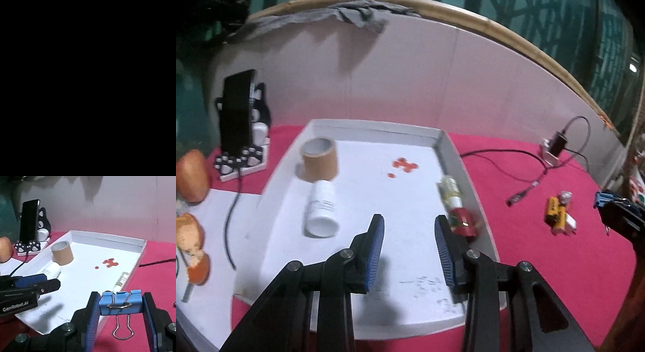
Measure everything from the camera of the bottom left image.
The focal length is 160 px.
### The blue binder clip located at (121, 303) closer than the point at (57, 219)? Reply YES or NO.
YES

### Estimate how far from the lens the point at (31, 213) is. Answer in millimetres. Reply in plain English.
In camera coordinates, the point at (31, 213) has a depth of 517 mm.

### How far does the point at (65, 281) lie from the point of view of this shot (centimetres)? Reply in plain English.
The distance from the camera to the point at (65, 281) is 38.3 cm.

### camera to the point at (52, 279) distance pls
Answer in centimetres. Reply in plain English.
Seen from the camera, the point at (52, 279) lies at a depth of 24.4 cm.

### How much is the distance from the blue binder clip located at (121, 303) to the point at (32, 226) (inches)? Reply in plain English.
A string stretched from the blue binder clip located at (121, 303) to the point at (32, 226) would measure 18.9 in.

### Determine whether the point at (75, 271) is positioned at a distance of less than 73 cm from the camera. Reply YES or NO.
YES

